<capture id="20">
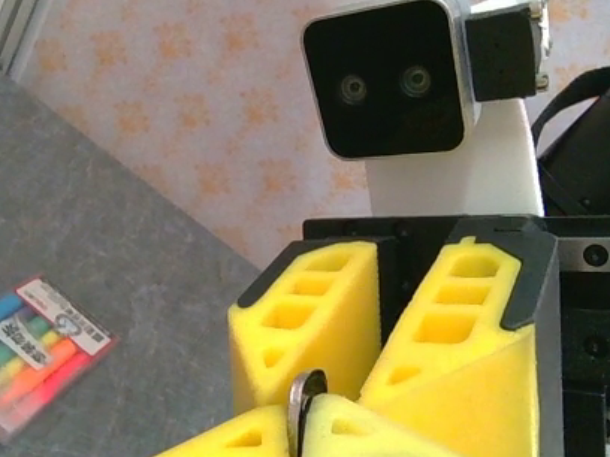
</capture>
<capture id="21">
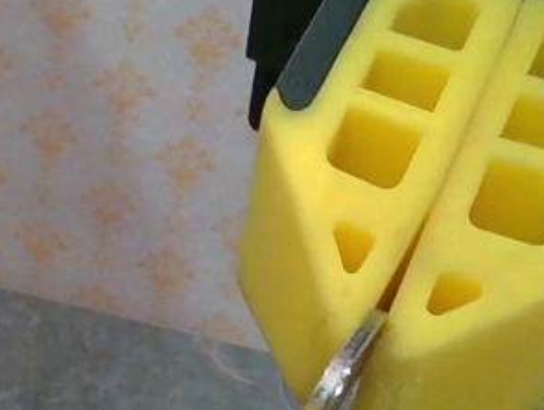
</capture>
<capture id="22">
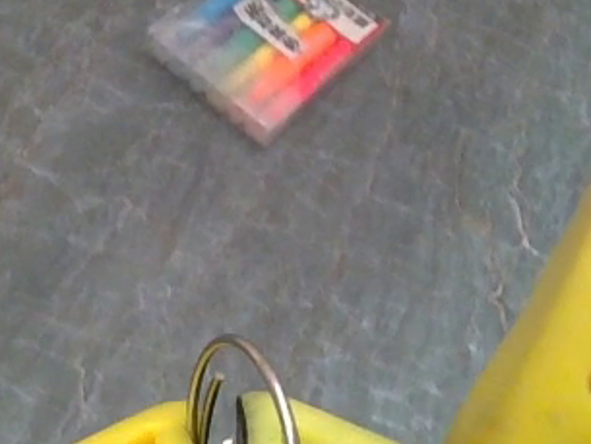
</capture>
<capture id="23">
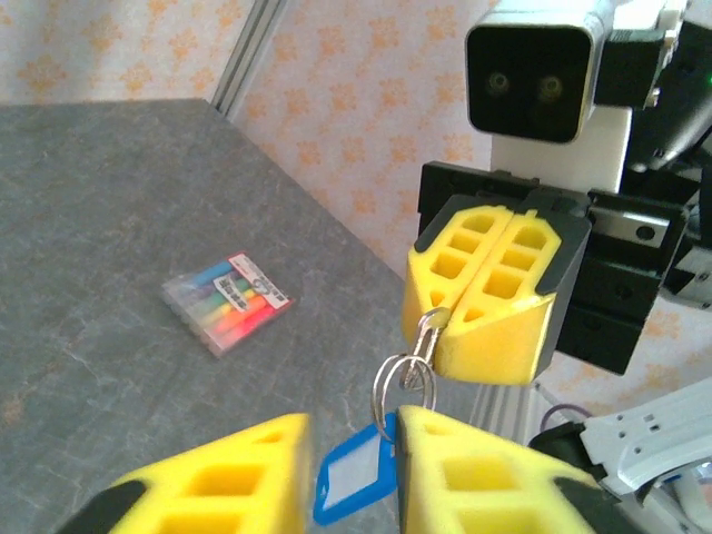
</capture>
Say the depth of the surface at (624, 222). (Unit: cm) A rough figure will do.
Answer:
16 cm
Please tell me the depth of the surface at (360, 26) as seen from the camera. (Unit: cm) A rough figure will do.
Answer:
72 cm
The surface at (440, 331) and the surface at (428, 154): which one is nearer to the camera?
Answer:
The surface at (440, 331)
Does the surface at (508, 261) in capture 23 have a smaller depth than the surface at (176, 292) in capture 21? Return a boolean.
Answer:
True
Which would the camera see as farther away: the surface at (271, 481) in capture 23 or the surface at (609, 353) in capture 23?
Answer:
The surface at (609, 353) in capture 23
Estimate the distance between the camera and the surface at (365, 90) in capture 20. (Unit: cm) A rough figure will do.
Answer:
16 cm
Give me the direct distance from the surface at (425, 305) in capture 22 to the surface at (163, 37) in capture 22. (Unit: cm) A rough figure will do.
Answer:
21 cm
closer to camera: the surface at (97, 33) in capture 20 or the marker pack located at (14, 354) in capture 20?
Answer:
The marker pack located at (14, 354) in capture 20
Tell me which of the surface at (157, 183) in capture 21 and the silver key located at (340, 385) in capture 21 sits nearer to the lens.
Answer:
The silver key located at (340, 385) in capture 21
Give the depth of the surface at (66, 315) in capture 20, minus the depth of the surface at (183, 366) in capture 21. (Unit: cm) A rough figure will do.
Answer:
-17 cm
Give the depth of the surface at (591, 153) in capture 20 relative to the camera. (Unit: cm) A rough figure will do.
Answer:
21 cm
